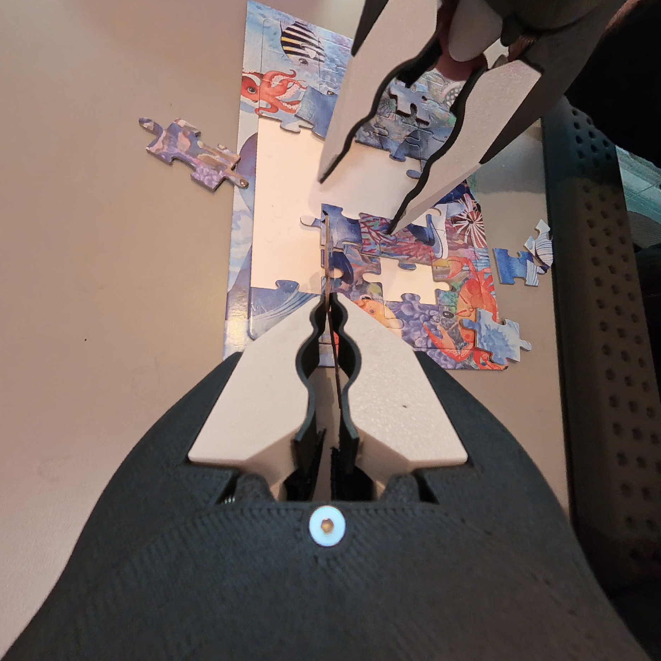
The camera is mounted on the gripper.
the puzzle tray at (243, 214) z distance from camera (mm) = 190
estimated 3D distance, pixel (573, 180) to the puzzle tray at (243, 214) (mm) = 330
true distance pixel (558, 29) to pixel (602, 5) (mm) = 15
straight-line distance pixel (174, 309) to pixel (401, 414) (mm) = 144
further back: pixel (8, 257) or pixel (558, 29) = pixel (8, 257)
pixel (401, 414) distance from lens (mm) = 74
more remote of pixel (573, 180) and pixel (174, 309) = pixel (573, 180)
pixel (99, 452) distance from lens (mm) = 139
